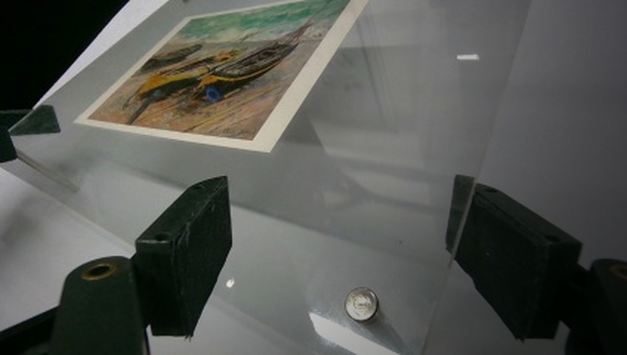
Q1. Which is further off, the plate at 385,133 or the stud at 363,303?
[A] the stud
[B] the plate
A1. B

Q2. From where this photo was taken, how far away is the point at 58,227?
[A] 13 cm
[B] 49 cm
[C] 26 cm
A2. C

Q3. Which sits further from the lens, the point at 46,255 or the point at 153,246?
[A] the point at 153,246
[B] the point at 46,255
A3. B

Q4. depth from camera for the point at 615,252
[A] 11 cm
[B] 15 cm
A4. A

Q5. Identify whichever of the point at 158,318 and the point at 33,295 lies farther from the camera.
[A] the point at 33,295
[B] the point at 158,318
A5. A

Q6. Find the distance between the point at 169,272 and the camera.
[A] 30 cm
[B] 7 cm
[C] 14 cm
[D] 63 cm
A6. B

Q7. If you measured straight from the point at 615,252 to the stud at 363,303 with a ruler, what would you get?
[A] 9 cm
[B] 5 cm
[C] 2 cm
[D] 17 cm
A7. A

